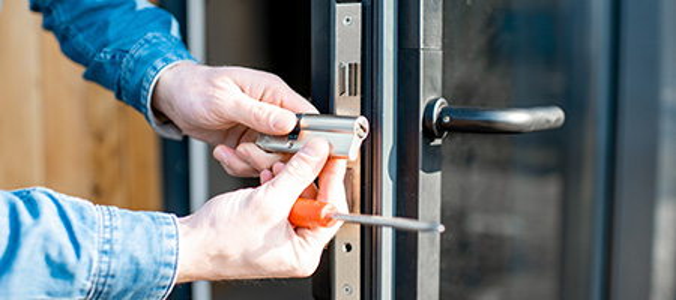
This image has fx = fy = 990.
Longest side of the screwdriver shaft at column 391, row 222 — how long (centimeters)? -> 7.0 cm
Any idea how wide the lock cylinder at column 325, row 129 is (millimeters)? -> 30 mm
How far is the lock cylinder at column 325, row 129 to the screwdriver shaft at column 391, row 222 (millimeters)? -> 96 mm
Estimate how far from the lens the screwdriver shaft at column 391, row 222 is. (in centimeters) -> 60.8 cm
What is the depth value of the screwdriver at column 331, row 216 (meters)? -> 0.648 m
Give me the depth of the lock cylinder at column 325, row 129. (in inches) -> 26.5 in
